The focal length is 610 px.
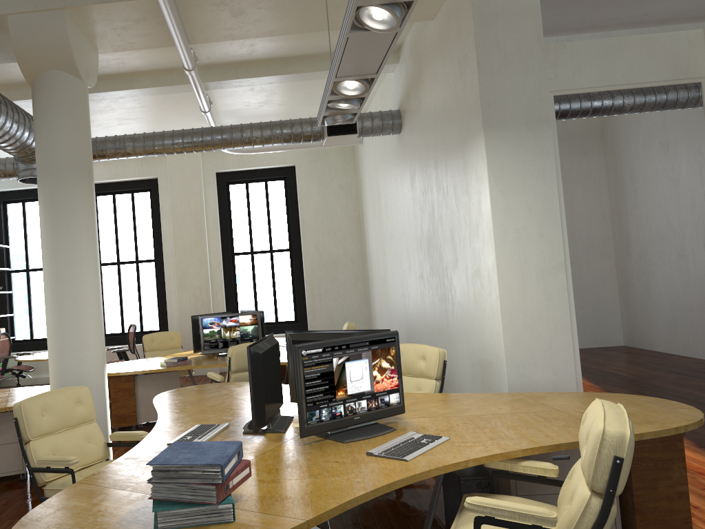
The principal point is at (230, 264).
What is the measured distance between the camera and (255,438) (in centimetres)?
358

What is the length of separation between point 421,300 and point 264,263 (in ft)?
40.3

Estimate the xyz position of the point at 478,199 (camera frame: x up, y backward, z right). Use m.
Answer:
(0.55, -5.20, 2.12)

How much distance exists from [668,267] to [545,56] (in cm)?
707

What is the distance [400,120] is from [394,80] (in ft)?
1.98

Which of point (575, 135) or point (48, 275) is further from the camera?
point (575, 135)

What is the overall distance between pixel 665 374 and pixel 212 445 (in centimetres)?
842

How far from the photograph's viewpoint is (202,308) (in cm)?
1178

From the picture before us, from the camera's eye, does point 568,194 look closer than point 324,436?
No

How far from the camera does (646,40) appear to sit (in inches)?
193

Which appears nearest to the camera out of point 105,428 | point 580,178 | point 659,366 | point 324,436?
point 324,436

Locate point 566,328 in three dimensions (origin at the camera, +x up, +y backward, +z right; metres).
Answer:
(-0.51, -4.88, 2.69)

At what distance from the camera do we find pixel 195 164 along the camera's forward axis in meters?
11.9

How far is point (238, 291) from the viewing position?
1943 centimetres

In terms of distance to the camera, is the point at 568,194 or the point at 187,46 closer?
the point at 187,46

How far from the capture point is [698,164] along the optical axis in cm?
914

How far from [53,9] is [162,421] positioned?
11.8 feet

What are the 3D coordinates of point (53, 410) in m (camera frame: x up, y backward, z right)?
(-0.98, -4.09, -1.19)

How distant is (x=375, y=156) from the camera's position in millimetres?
9769

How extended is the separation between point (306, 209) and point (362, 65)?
27.4 ft

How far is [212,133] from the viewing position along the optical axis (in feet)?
26.1

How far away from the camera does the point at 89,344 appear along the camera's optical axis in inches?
216

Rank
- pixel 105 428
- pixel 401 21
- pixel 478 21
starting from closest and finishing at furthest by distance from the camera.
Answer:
pixel 401 21
pixel 478 21
pixel 105 428
